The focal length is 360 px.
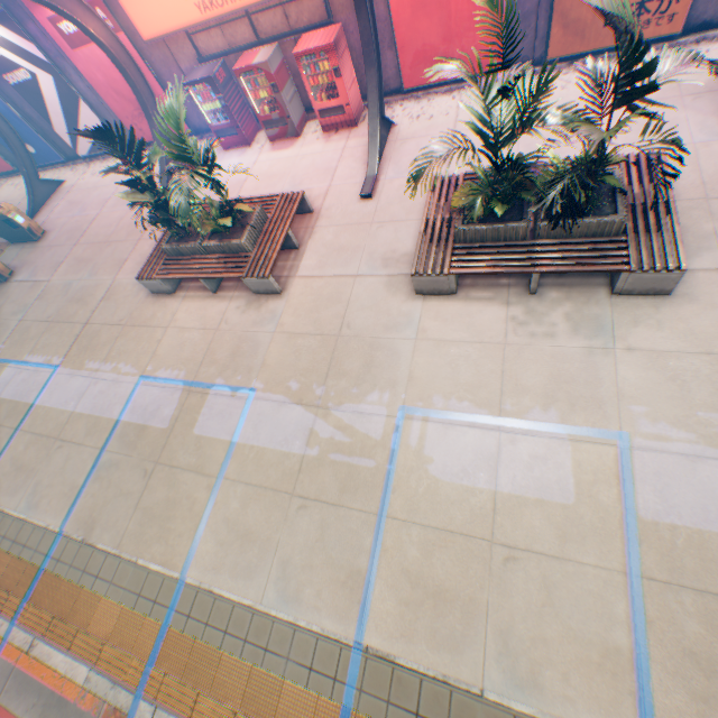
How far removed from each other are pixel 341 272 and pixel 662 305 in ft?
18.5

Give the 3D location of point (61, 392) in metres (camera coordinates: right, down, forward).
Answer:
(-7.19, 0.80, 8.67)

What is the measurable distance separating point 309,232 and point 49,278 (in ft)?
29.9

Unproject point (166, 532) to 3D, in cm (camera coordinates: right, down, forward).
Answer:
(-327, 295, 610)

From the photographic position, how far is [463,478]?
5.14 metres

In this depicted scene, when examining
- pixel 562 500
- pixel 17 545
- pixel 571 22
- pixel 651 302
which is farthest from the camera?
pixel 571 22

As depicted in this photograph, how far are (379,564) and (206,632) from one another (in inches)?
108

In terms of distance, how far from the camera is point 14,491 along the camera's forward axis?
7.57 meters

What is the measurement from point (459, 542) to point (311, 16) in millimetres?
12288

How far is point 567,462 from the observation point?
15.9 ft

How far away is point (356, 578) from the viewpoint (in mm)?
4938

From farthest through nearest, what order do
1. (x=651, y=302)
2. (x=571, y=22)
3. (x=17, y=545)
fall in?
(x=571, y=22) > (x=17, y=545) > (x=651, y=302)

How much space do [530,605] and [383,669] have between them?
76.9 inches

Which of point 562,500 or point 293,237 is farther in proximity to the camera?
point 293,237

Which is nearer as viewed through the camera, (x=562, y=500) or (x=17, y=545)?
(x=562, y=500)

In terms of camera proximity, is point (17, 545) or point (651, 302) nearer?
point (651, 302)

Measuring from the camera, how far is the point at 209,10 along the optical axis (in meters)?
9.33

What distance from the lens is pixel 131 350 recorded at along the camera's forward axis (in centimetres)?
863

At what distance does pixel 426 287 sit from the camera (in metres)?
6.64

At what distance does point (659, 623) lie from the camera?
12.7ft

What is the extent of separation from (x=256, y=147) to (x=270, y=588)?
1219 centimetres

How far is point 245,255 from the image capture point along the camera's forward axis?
26.5 ft

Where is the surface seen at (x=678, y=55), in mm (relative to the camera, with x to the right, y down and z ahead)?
(3775, -3589, 4246)
